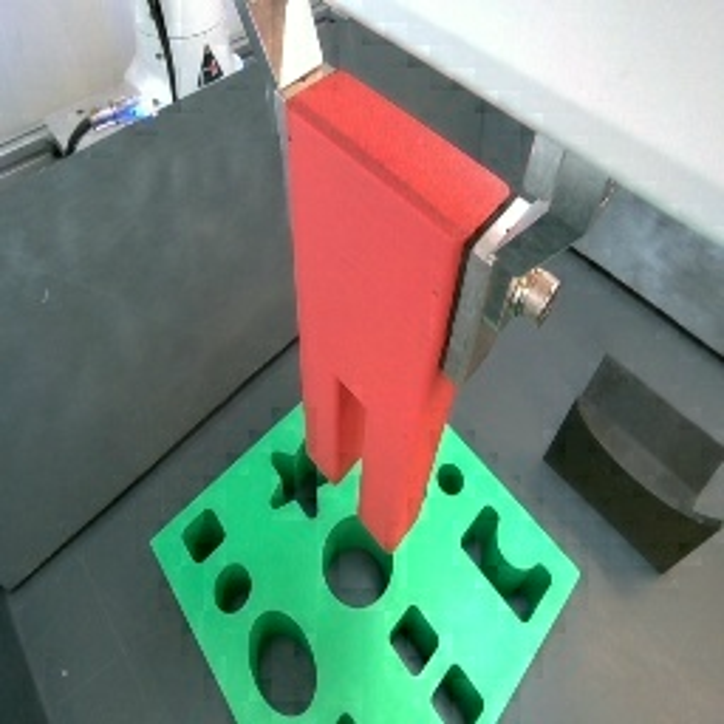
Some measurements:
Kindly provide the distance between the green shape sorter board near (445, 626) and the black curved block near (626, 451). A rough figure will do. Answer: 0.25 meters
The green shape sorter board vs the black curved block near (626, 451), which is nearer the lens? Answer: the green shape sorter board
